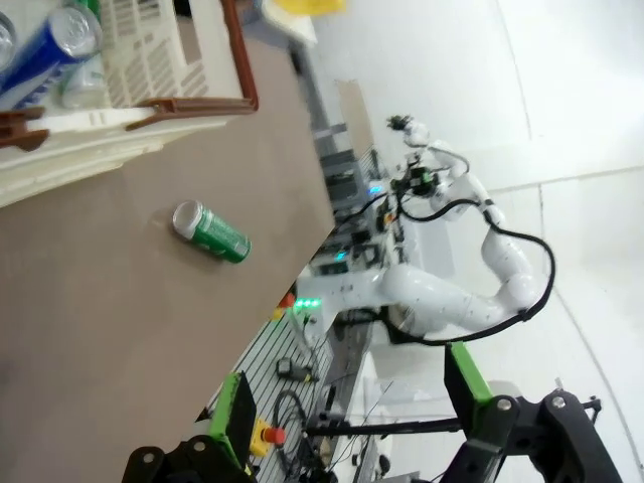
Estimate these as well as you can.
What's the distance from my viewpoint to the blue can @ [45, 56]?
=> approx. 17.8 cm
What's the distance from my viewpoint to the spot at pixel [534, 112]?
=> approx. 362.2 cm
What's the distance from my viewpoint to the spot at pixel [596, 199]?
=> approx. 365.7 cm
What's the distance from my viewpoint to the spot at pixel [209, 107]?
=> approx. 24.4 cm
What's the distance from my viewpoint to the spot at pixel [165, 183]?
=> approx. 47.2 cm
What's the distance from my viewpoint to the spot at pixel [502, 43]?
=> approx. 344.9 cm
